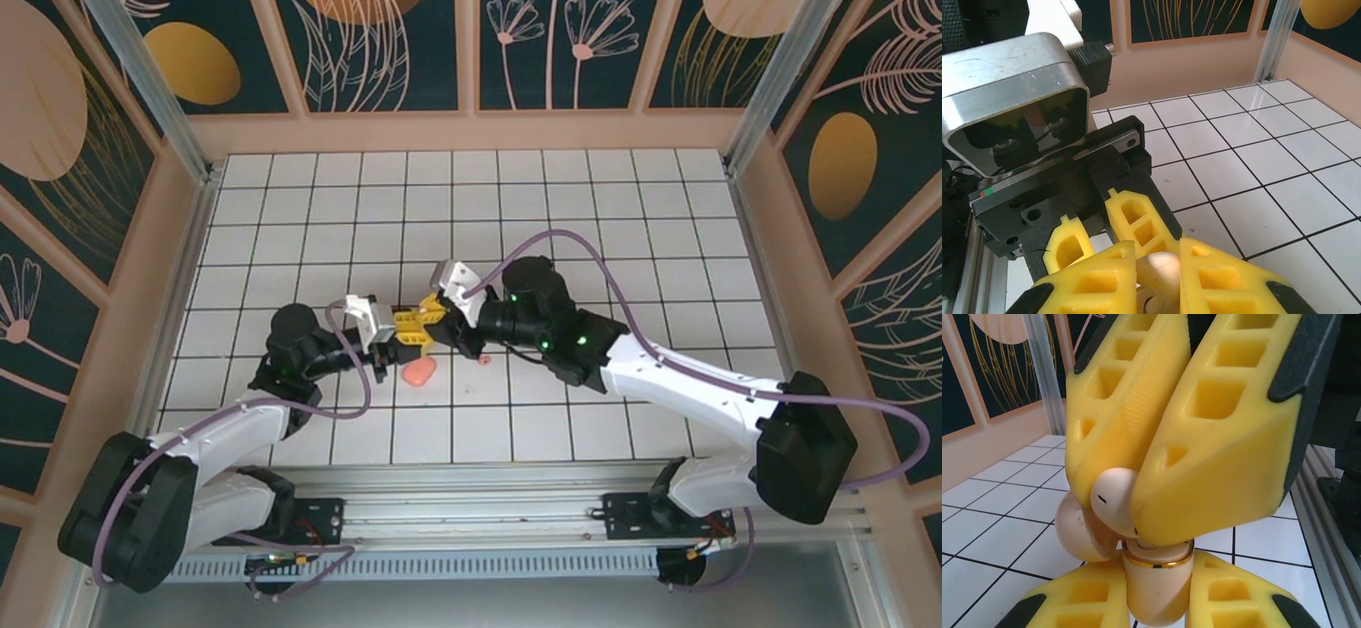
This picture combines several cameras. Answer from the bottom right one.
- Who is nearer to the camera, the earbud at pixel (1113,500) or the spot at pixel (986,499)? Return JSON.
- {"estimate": "earbud at pixel (1113,500)"}
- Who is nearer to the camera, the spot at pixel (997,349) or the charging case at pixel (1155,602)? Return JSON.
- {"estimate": "charging case at pixel (1155,602)"}
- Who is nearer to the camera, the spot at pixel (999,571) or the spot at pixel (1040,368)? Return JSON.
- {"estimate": "spot at pixel (999,571)"}
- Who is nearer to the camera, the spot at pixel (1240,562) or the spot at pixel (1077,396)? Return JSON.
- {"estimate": "spot at pixel (1077,396)"}
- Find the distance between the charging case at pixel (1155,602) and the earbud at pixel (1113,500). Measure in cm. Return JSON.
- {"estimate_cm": 3.4}
